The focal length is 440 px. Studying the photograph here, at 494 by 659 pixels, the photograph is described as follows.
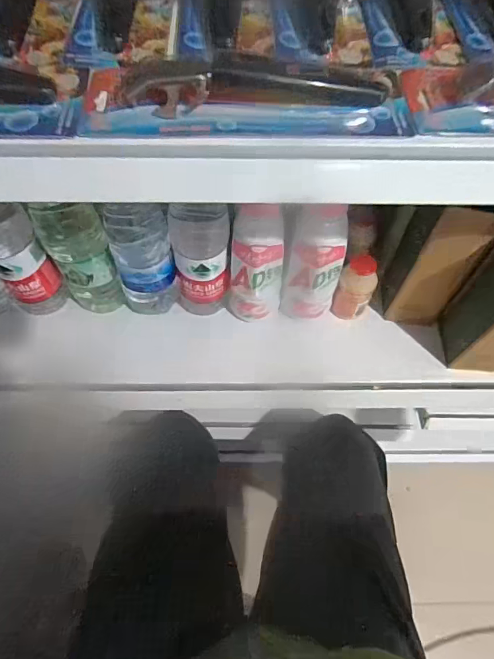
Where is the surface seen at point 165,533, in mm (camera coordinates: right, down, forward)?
(-109, 272, 583)

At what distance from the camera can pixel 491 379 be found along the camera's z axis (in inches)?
21.18

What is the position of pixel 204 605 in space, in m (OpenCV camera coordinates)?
(-0.056, 0.362, 0.571)

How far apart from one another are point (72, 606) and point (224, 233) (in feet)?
1.471

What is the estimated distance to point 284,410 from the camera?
769mm

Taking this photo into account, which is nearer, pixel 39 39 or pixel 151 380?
pixel 39 39

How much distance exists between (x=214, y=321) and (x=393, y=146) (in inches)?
14.83

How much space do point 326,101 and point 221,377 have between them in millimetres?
416

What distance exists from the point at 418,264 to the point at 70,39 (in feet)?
1.210

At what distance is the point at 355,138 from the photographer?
28.7cm

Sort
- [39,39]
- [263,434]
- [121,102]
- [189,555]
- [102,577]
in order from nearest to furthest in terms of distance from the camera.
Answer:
[121,102] < [39,39] < [102,577] < [189,555] < [263,434]

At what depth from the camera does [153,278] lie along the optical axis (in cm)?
49.1

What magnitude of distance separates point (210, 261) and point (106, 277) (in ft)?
0.420

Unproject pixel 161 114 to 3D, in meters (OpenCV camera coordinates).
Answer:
(-0.055, -0.138, 0.280)

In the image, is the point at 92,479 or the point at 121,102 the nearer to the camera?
the point at 121,102

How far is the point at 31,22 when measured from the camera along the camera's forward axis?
32.7 cm

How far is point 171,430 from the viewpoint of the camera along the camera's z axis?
63.1 cm

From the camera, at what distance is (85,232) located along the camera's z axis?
452 mm

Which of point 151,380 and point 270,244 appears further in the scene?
point 151,380

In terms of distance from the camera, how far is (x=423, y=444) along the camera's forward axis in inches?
30.83

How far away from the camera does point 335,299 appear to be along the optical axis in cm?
54.4

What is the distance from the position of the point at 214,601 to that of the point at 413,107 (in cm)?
60.6

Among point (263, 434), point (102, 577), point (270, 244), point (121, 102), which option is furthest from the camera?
point (263, 434)
